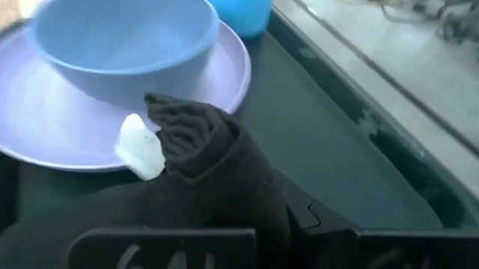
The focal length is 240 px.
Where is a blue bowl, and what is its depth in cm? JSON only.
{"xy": [127, 47], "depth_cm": 27.0}
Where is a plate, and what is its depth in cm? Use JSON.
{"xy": [60, 126], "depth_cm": 22.0}
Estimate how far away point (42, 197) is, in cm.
19.3
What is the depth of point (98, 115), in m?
0.23
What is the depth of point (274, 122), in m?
0.27
